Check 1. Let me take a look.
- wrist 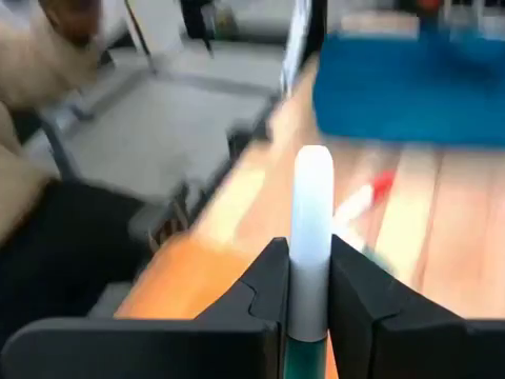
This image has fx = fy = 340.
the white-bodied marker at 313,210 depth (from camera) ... 88 mm
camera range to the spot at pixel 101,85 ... 2398 mm
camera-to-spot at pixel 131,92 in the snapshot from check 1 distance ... 2303 mm
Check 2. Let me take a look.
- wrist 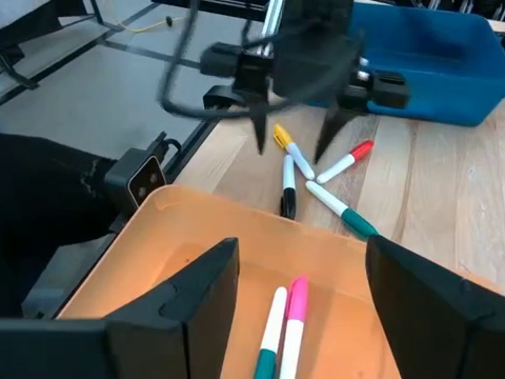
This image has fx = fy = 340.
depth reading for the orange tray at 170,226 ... 286 mm
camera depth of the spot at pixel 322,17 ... 256 mm
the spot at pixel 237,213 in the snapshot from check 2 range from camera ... 262 mm
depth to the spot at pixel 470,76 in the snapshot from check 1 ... 480 mm
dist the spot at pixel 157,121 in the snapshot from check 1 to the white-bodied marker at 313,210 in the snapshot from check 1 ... 2051 mm
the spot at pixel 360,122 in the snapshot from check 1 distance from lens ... 407 mm
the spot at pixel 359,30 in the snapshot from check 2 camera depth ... 505 mm
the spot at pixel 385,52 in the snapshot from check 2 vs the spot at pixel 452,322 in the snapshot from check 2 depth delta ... 458 mm
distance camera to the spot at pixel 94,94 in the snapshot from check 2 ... 1882 mm
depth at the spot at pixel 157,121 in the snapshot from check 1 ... 2016 mm
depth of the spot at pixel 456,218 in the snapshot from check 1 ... 333 mm
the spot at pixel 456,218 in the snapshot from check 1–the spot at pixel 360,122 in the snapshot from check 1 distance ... 153 mm
